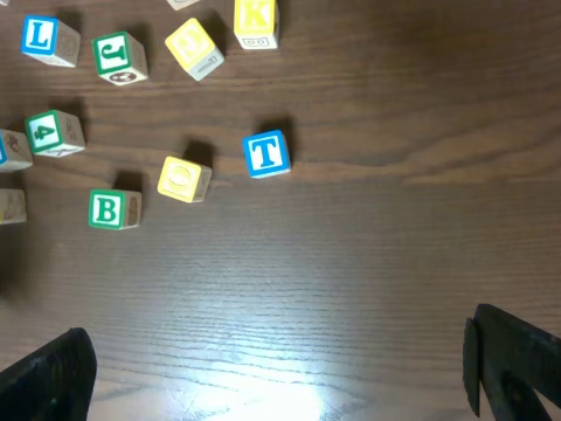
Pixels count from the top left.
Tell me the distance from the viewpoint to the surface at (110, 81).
The distance from the camera to the surface at (110, 81) is 31.1 cm.
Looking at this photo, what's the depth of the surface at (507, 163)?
Measured from the camera, the surface at (507, 163) is 29.3 cm away.
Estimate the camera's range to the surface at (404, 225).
The estimated depth of the surface at (404, 225) from the camera is 30.4 cm.
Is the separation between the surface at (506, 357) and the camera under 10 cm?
Yep
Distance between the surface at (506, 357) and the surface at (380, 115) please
The distance separating the surface at (506, 357) and the surface at (380, 115) is roughly 24.7 cm.
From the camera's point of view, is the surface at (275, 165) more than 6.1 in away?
Yep
